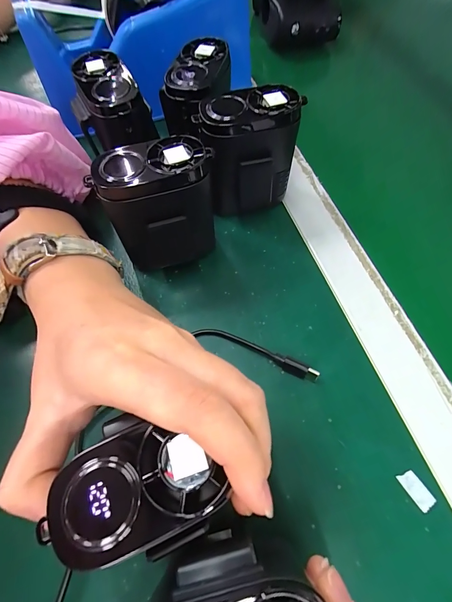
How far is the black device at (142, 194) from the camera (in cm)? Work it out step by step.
Edge pixels: (149, 141), (149, 271)
Actual span ≈ 8.6 cm
Apparent span = 271 − 141 = 130 px
Focal length ≈ 310 px
Distance from the camera = focal length × actual span ÷ apparent span = 310 × 8.6 ÷ 130 = 20.5 cm
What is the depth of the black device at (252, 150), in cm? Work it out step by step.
Edge pixels: (252, 87), (252, 212)
Actual span ≈ 9.5 cm
Apparent span = 212 − 87 = 125 px
Distance from the camera = focal length × actual span ÷ apparent span = 310 × 9.5 ÷ 125 = 23.6 cm
